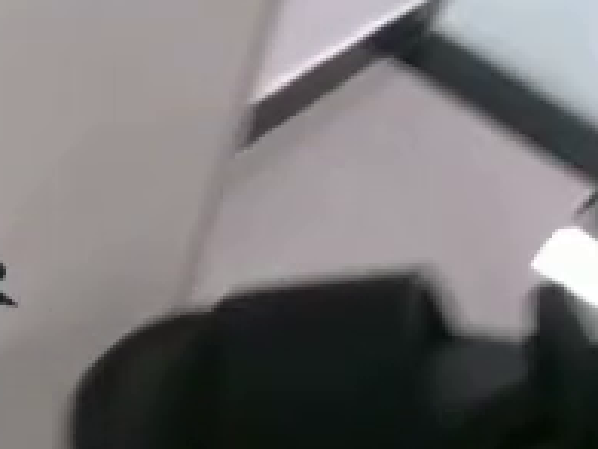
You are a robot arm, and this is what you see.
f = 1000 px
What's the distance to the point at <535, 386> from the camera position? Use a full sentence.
From where the picture was taken, the point at <535, 386> is about 340 mm away.

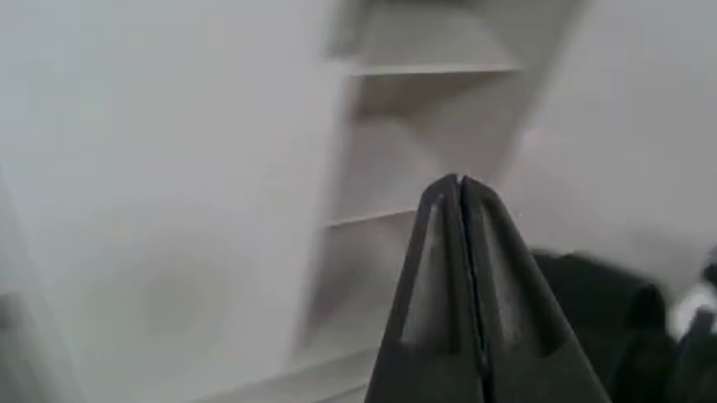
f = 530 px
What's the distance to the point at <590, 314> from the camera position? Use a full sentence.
From where the picture was taken, the point at <590, 314> is about 382 mm away.

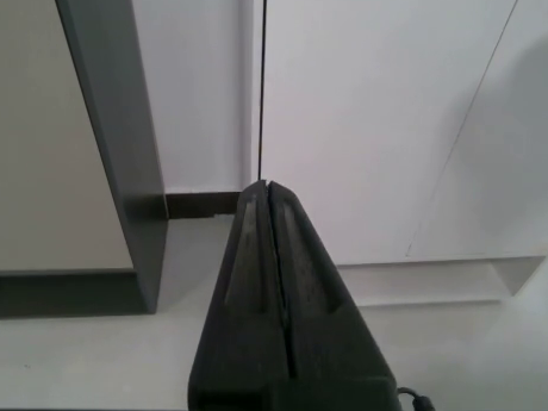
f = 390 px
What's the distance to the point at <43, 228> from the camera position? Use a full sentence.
From where the picture was taken, the point at <43, 228> is about 498 mm away.

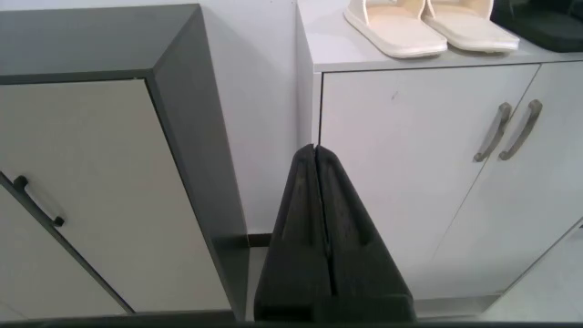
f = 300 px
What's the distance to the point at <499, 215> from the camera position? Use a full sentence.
From where the picture was taken, the point at <499, 215> is about 492 mm away.

